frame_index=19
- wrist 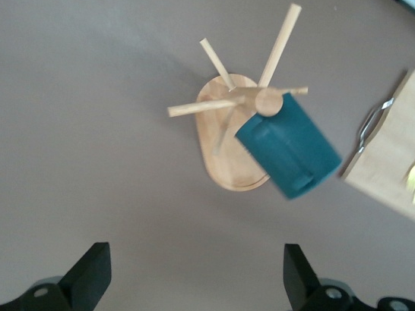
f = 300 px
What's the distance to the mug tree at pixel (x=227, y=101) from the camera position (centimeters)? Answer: The mug tree at pixel (x=227, y=101) sits about 28.7 centimetres away.
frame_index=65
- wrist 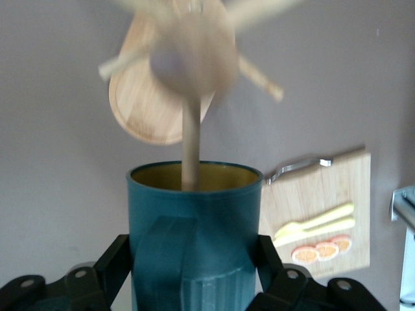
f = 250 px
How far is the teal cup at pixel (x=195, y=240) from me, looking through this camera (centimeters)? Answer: Roughly 11.0 centimetres.
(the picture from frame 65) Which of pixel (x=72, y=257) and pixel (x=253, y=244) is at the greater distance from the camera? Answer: Looks like pixel (x=72, y=257).
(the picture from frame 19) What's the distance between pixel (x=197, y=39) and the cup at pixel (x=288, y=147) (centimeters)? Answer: I'd say 30.8 centimetres.
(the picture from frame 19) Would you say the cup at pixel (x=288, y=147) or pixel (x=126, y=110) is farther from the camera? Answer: The more distant is pixel (x=126, y=110).
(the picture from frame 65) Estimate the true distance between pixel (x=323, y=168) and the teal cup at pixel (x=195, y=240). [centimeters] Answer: Somewhere around 37.7 centimetres.
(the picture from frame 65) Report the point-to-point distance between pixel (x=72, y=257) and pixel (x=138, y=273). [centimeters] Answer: Close to 53.6 centimetres.
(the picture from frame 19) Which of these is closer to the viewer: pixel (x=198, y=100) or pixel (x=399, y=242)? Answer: Pixel (x=198, y=100) is nearer.
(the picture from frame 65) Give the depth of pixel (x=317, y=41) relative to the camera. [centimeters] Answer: 33.5 centimetres from the camera.
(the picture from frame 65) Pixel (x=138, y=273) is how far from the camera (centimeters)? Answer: It's roughly 9.9 centimetres from the lens.
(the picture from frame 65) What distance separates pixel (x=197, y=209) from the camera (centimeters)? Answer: The depth is 10.9 centimetres.
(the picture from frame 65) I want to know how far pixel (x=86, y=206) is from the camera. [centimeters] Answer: 46.2 centimetres from the camera.
